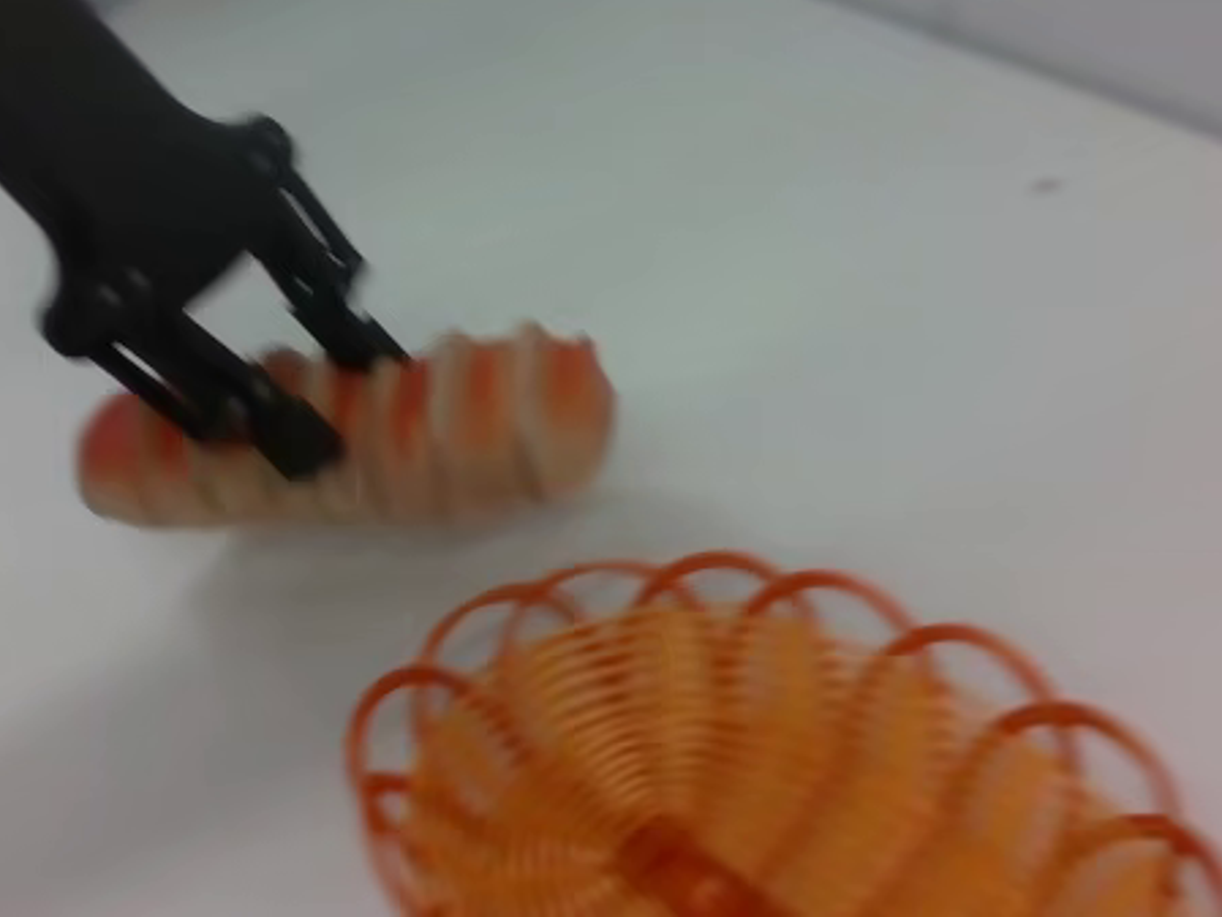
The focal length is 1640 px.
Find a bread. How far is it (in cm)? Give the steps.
Position in the image: (469, 414)
Endpoints: (76, 469), (612, 413)
Apparent size = √((612 - 76)² + (469 - 413)²) = 539 px
Real size ≈ 14.7 cm
Depth = focal length × real size / apparent size = 1640 × 14.7 / 539 = 44.7 cm
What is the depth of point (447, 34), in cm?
77.6
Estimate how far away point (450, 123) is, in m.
0.695
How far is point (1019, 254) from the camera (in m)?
0.517
